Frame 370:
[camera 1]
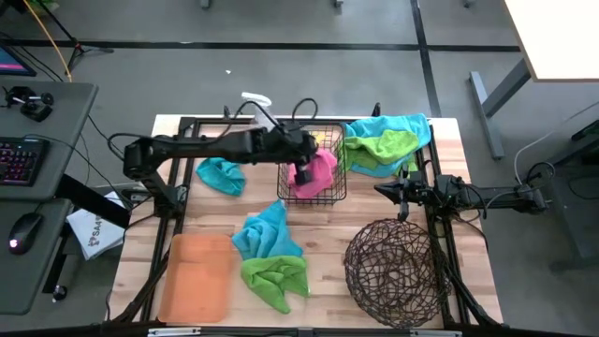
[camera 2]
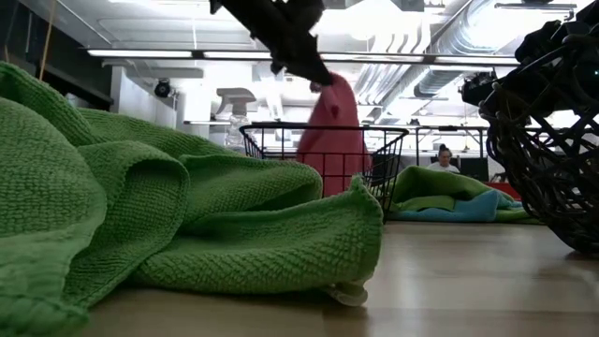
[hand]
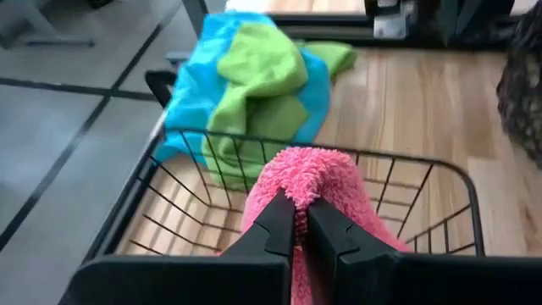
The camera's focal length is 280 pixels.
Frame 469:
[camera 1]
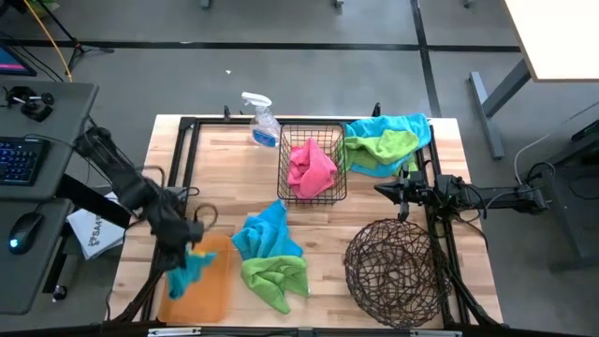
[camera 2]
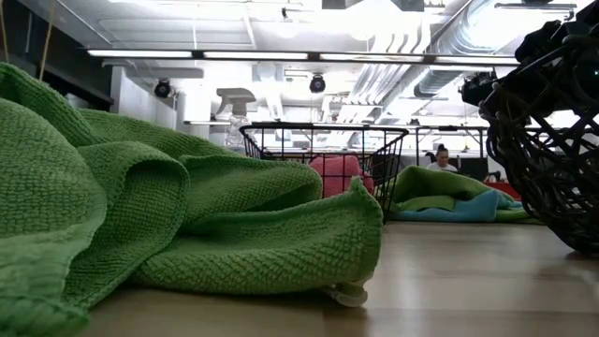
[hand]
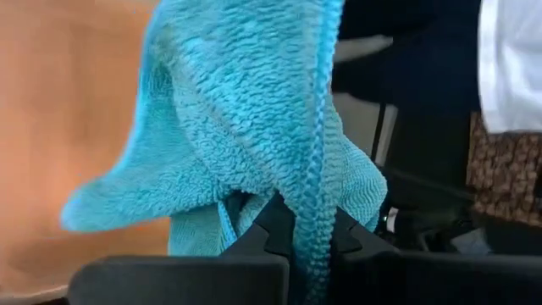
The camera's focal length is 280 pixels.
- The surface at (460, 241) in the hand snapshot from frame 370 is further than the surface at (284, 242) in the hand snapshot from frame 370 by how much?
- 0.229 m
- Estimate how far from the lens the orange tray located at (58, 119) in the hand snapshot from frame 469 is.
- 0.217 m
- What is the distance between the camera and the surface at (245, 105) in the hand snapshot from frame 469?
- 0.095 m
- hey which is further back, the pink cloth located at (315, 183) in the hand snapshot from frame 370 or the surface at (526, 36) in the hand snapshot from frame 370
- the surface at (526, 36) in the hand snapshot from frame 370
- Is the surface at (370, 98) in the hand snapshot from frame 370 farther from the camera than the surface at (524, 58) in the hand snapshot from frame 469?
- no
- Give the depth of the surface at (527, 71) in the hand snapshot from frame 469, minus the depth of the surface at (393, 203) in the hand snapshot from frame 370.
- 0.180 m
